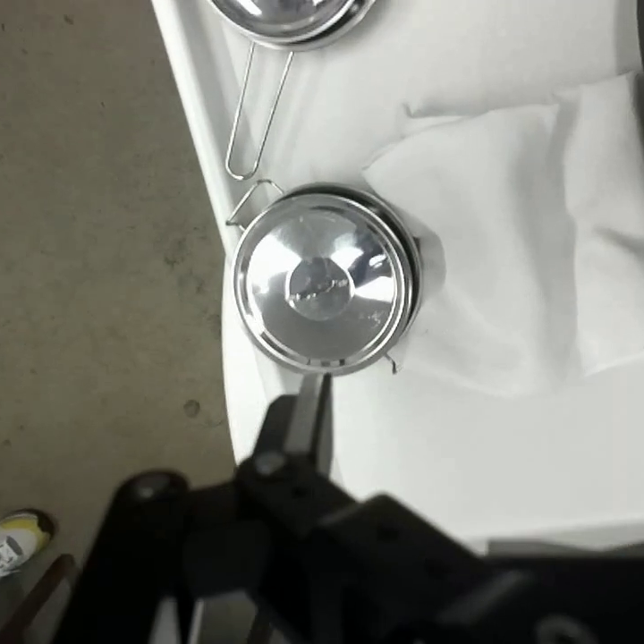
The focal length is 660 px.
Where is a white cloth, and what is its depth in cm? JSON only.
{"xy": [516, 186], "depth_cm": 35.3}
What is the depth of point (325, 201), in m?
0.35
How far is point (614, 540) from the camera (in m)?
0.40
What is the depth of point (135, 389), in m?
1.36
